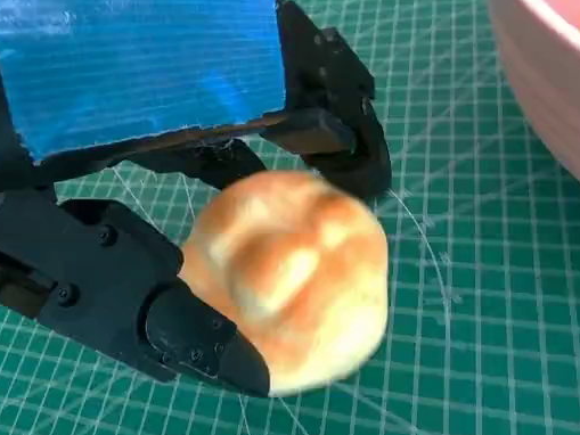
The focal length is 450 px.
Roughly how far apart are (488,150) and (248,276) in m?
0.117

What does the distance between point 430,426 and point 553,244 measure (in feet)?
0.252

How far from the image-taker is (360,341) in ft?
0.419

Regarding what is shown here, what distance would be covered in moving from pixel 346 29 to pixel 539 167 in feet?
0.401

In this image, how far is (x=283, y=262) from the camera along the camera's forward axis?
0.127m

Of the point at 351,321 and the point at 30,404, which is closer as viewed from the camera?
the point at 351,321

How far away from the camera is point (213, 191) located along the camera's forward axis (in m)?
0.209

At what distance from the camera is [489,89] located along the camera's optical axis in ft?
0.647

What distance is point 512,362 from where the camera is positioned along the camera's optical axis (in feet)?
0.483

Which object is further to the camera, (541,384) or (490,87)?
(490,87)

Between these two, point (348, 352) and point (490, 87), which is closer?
point (348, 352)

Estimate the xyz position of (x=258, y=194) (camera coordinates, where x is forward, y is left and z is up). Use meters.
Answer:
(0.136, 0.010, 0.007)

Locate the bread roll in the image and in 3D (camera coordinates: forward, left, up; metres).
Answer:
(294, 271), at (0.127, -0.001, -0.015)

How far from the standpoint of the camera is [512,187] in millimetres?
174

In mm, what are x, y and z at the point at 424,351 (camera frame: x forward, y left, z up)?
(155, -46, -46)

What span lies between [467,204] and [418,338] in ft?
0.184

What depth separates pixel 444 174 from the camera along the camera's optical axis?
0.184 m

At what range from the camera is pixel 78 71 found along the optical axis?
56mm
